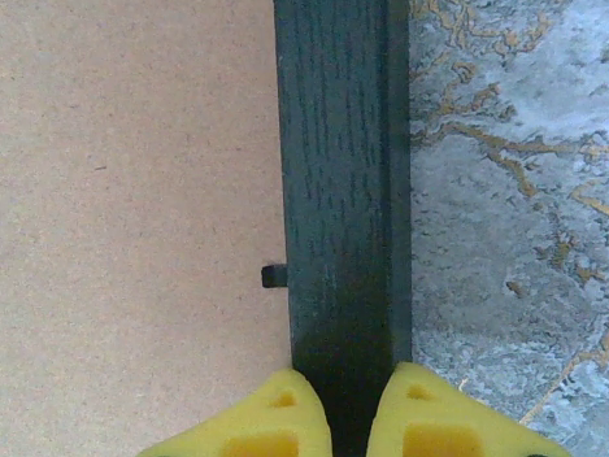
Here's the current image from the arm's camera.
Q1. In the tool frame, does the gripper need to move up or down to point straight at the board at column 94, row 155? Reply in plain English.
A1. Go up.

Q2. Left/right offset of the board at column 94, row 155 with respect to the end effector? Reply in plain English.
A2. 0.062 meters left, more or less.

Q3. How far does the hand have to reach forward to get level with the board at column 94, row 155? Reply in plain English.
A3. About 0.049 meters.

